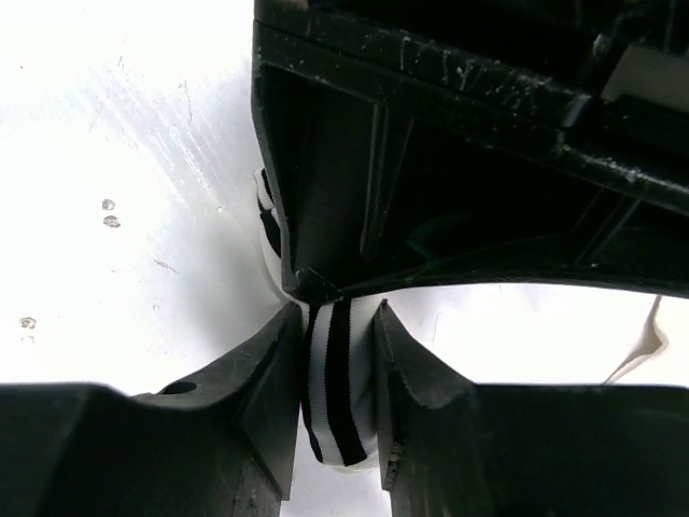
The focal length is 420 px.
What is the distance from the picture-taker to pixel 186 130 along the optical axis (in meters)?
0.133

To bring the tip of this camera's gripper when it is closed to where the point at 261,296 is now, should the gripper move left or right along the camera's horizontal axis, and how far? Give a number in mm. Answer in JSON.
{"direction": "left", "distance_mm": 27}

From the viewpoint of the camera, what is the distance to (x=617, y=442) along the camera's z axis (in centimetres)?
3.1

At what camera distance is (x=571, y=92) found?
51mm

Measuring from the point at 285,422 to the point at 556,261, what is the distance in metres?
0.066

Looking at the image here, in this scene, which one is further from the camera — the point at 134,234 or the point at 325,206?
the point at 134,234

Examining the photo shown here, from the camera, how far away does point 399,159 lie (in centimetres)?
7.7

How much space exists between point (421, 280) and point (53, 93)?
117 millimetres

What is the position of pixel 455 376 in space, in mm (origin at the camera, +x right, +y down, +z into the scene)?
(20, 23, 81)

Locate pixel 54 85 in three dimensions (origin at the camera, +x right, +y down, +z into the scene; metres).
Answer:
(-0.086, -0.049, 0.120)

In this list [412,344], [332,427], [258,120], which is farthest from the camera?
[332,427]

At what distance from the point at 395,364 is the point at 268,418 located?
0.090ft

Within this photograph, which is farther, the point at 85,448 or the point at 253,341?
the point at 253,341

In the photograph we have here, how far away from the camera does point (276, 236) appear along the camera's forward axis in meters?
0.130

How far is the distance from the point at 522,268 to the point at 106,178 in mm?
120

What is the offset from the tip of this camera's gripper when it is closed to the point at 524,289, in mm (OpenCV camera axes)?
(80, -4, 33)

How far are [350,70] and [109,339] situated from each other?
0.392ft

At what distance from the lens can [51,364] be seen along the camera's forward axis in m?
0.130

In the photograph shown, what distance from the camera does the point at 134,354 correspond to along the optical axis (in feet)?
0.451

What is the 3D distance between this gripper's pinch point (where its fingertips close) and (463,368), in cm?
6.6

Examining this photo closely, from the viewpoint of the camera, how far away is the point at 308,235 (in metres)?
0.106

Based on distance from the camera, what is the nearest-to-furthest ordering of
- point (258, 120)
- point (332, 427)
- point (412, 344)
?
point (258, 120) < point (412, 344) < point (332, 427)

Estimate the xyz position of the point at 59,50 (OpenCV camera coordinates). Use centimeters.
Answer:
(-8.4, -5.9, 11.9)

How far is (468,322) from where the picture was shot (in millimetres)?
176

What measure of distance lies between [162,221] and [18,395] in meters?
0.108

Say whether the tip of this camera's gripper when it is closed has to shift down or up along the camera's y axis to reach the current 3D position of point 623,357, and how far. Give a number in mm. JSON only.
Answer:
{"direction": "down", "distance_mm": 31}

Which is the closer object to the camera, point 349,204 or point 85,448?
point 85,448
